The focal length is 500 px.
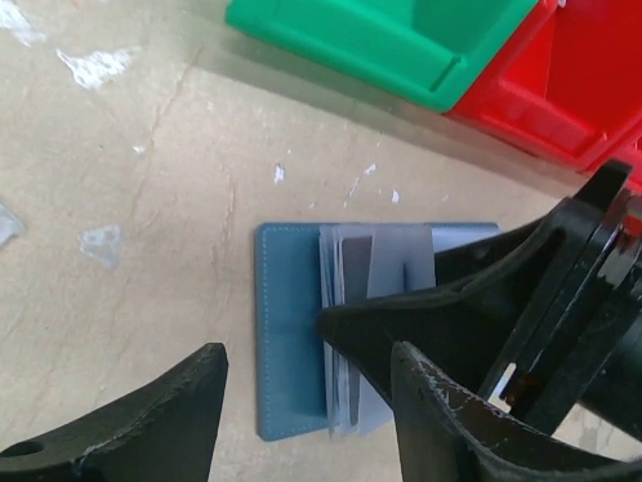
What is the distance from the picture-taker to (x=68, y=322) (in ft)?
0.644

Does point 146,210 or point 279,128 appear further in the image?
point 279,128

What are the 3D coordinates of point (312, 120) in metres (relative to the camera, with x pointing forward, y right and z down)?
(0.253, -0.004, -0.060)

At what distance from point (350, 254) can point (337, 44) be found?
0.091 metres

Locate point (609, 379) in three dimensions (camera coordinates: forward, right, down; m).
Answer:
(0.158, 0.094, 0.045)

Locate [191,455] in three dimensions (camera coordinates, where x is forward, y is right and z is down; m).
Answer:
(0.106, -0.028, 0.046)

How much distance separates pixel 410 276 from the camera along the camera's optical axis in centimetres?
24.3

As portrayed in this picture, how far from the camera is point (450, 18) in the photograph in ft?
0.842

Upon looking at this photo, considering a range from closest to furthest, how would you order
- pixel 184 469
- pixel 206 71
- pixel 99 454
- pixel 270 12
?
pixel 99 454 < pixel 184 469 < pixel 270 12 < pixel 206 71

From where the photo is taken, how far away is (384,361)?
19.9 centimetres

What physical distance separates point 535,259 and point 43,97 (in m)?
0.185

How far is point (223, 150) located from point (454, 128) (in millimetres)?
146

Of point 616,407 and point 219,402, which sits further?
point 616,407

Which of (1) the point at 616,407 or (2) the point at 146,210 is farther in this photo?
(2) the point at 146,210

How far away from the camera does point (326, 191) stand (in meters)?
0.257

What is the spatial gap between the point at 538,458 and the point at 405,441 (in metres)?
0.059

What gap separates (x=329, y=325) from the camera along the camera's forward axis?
214mm

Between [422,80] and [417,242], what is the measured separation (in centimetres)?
7.8

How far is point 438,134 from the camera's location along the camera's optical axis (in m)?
0.296

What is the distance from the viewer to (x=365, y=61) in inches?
9.02

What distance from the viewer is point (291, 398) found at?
0.787 ft

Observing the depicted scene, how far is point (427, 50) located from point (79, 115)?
0.498 feet

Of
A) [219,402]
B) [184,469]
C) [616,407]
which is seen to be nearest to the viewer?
[184,469]
